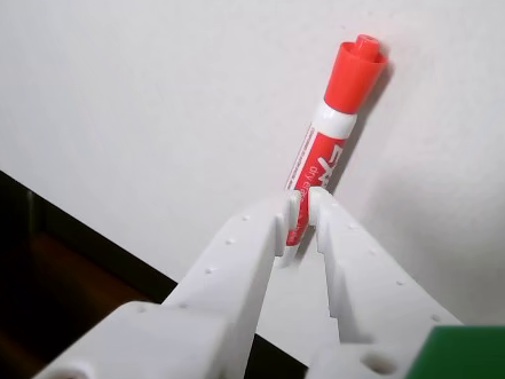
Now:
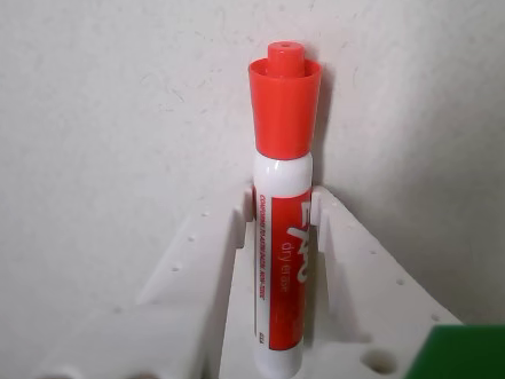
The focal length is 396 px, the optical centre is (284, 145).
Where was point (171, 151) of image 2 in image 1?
[265, 89]
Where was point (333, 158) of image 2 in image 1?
[374, 128]
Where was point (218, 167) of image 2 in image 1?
[292, 110]
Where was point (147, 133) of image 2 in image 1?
[253, 72]
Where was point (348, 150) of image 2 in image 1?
[386, 125]
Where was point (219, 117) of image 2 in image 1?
[305, 75]
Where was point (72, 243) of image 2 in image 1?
[175, 134]
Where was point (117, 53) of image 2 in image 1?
[254, 12]
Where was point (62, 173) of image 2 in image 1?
[188, 82]
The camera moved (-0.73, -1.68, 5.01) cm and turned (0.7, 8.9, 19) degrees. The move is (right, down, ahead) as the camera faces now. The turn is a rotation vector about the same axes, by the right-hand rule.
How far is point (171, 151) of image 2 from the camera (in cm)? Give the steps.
Same point in image 1: (265, 89)
Lens distortion: small
Corrected for the turn = (265, 89) rotated by (-0.7, -8.9, -19) degrees = (187, 112)
Parallax in y = 112 - 151 = -39 px
Pixels from centre = 112 - 145 = -33 px
Depth = (focal length × move down - pixels from centre × move ahead) / parallax = (396 × (-1.68) - (-33) × 5.01) / (-39) = (-665.28 - (-165.33)) / (-39) = -499.95 / (-39) = 12.8 cm
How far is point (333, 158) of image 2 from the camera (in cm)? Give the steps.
Same point in image 1: (374, 128)
Lens distortion: small
Corrected for the turn = (374, 128) rotated by (-0.7, -8.9, -19) degrees = (303, 115)
Parallax in y = 115 - 158 = -43 px
Pixels from centre = 115 - 145 = -30 px
Depth = (focal length × move down - pixels from centre × move ahead) / parallax = (396 × (-1.68) - (-30) × 5.01) / (-43) = (-665.28 - (-150.3)) / (-43) = -514.98 / (-43) = 12.0 cm
